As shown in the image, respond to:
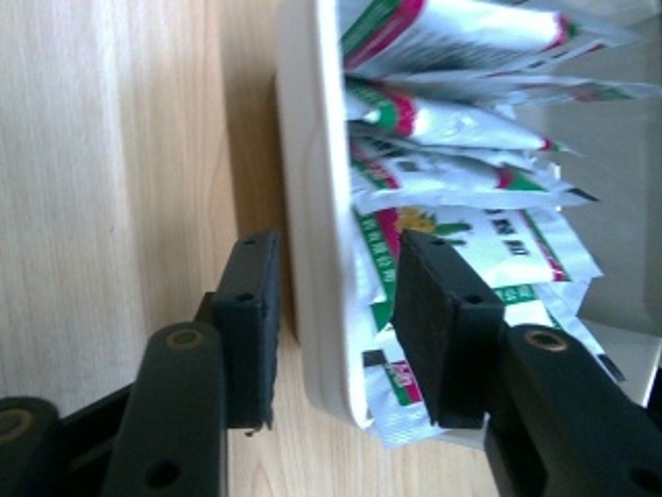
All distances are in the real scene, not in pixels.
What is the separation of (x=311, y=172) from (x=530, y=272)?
0.073m

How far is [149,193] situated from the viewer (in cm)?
13.6

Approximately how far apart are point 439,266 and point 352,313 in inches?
0.84

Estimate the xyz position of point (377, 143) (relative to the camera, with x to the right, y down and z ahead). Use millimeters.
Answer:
(15, -34, 149)

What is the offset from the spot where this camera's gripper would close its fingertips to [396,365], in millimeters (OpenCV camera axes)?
(17, 22, 0)

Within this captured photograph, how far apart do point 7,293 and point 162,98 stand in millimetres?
73

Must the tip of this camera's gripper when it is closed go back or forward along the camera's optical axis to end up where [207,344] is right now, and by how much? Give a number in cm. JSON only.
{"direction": "back", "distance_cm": 4.7}

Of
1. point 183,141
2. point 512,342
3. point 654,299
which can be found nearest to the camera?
point 512,342

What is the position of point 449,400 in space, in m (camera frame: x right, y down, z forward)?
(0.020, 0.026, 0.078)

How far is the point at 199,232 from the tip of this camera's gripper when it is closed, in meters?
0.060

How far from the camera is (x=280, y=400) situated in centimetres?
18.6

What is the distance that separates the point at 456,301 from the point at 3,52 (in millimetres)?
119

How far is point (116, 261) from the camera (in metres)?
0.127

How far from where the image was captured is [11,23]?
0.105m

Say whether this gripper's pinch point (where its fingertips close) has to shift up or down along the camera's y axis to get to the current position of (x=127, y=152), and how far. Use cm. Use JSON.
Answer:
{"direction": "up", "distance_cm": 3.5}

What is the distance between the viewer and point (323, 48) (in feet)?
0.302

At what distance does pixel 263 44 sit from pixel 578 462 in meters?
0.171

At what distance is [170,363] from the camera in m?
0.062

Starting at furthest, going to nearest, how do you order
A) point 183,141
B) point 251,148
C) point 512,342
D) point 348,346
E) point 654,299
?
1. point 654,299
2. point 251,148
3. point 183,141
4. point 348,346
5. point 512,342

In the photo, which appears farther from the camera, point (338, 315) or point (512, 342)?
point (338, 315)

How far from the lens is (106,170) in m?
0.125

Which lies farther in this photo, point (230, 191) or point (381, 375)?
point (230, 191)

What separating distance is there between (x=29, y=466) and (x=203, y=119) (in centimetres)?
12.7

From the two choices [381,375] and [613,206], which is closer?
[381,375]

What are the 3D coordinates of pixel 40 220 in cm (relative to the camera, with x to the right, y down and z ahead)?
(-7.5, -0.7, 11.0)

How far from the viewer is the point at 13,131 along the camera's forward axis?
105 millimetres

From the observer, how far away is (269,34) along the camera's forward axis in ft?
0.584
